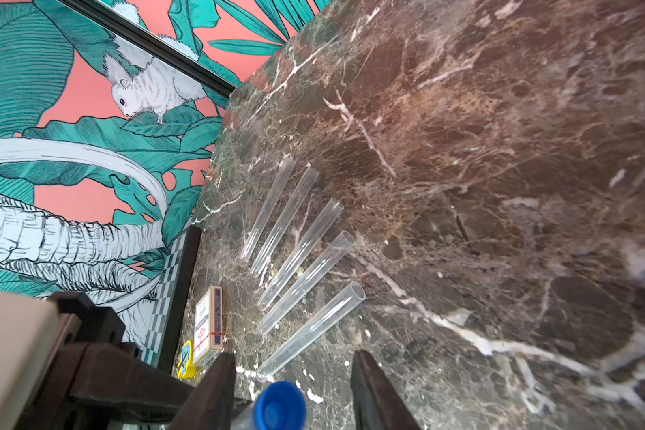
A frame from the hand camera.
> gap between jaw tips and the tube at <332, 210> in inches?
7.0 inches
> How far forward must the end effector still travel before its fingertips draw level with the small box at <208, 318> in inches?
8.6 inches
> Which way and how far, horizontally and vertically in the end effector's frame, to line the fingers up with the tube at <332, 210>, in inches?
1.5 inches right, then 1.3 inches down
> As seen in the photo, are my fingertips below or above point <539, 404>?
above
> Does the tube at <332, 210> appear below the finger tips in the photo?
no
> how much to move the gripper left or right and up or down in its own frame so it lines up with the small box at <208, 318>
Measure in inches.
4.7 inches left, then 8.8 inches down
